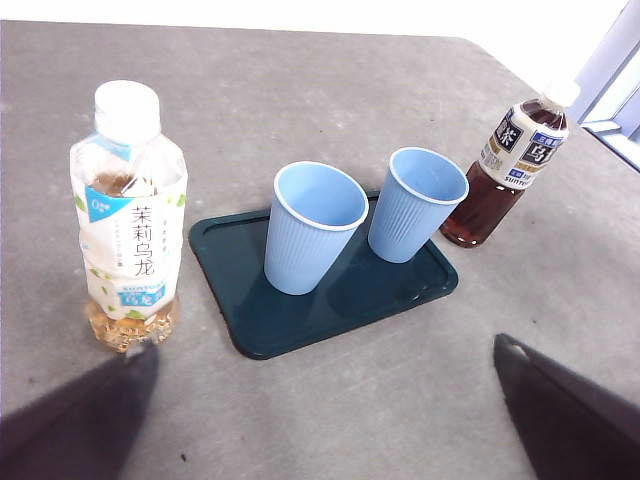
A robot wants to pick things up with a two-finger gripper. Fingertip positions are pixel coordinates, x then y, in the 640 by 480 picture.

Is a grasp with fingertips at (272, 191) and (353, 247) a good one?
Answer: Yes

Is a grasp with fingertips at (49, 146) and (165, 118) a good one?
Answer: Yes

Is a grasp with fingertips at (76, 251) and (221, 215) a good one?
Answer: No

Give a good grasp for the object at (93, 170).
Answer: [[47, 159], [199, 138]]

